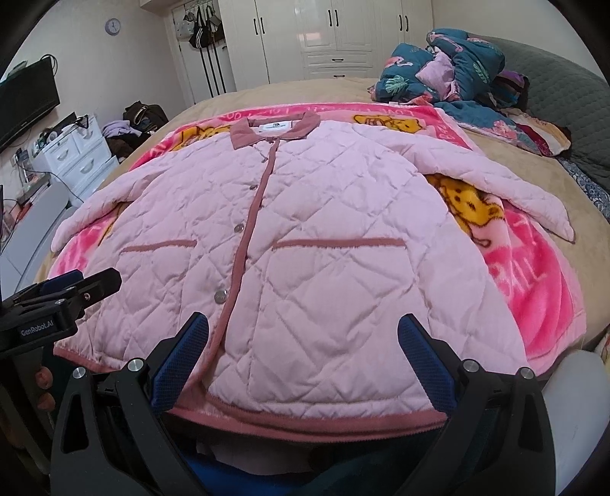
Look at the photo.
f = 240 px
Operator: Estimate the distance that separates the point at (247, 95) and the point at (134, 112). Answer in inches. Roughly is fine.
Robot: 55 in
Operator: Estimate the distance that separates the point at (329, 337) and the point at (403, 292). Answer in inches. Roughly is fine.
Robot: 3 in
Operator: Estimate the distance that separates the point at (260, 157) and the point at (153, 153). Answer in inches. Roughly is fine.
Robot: 18 in
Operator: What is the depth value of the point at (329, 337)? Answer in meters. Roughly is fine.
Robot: 0.17 m
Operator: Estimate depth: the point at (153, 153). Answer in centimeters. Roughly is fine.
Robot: 62 cm
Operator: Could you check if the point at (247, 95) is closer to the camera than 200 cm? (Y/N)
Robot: Y
